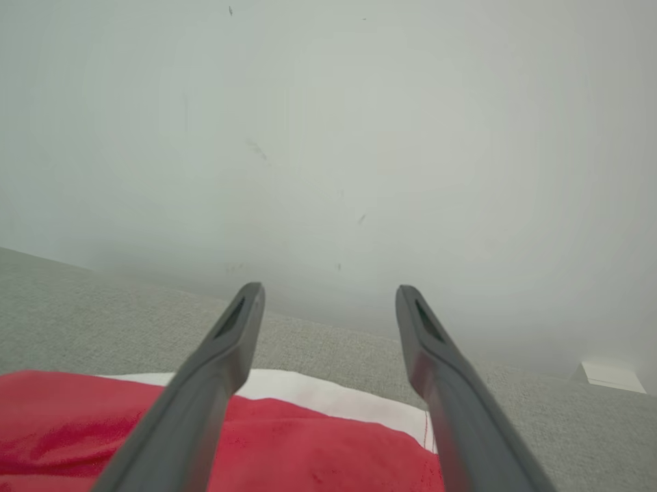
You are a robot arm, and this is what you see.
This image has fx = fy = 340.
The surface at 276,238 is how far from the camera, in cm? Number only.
53.1

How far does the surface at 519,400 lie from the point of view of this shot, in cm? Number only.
26.6

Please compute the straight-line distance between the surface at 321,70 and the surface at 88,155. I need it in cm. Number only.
41.7

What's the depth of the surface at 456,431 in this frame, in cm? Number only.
6.3

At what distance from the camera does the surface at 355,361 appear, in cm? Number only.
28.5

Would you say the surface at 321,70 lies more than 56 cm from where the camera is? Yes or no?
No

